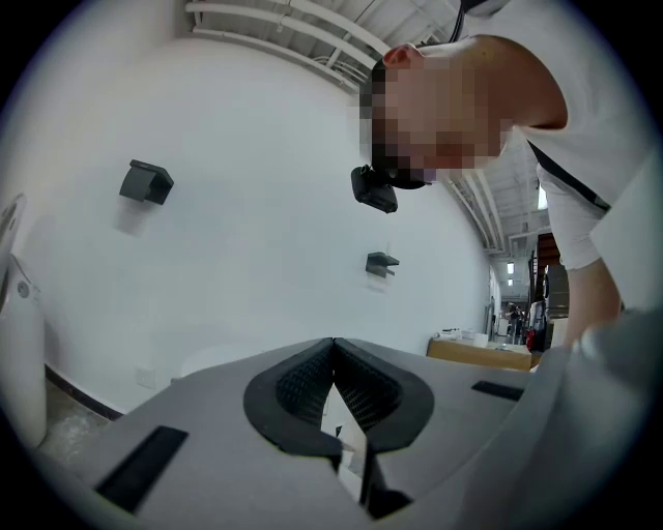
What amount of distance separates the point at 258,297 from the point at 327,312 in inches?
13.36

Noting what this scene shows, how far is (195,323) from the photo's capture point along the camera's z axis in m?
0.476

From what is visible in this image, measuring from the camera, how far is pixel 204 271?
1.685 feet

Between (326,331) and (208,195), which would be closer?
(208,195)

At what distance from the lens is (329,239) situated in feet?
2.611

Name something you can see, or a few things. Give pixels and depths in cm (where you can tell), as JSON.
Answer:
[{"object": "white wall", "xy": [238, 154], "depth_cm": 59.1}, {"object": "tan bench", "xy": [483, 353]}]

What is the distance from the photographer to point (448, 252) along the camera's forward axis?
1593 millimetres

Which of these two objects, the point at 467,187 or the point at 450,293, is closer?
the point at 450,293

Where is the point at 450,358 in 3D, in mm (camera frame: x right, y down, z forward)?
(1078, 848, 1065)

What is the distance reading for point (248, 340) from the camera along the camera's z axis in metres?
0.569

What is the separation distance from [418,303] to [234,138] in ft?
5.402

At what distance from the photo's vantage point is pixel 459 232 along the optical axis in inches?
75.53

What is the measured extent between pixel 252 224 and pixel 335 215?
426 mm

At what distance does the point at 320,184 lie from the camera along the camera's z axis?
795 mm

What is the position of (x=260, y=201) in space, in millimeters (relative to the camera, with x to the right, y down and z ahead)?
(-310, -283, 637)

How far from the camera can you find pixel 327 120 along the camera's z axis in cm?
87.1

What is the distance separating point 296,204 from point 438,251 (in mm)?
1501

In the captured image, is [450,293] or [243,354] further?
[450,293]
